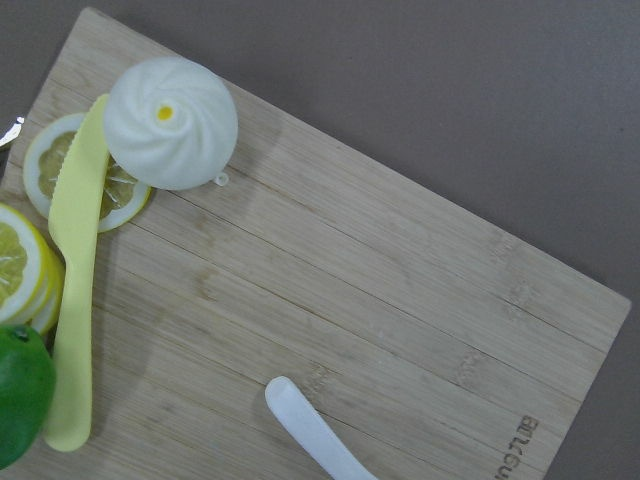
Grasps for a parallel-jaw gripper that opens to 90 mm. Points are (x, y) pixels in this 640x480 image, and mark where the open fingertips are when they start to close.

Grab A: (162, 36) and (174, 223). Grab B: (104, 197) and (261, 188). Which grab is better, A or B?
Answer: A

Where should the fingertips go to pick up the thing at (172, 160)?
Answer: [[114, 189], [241, 71]]

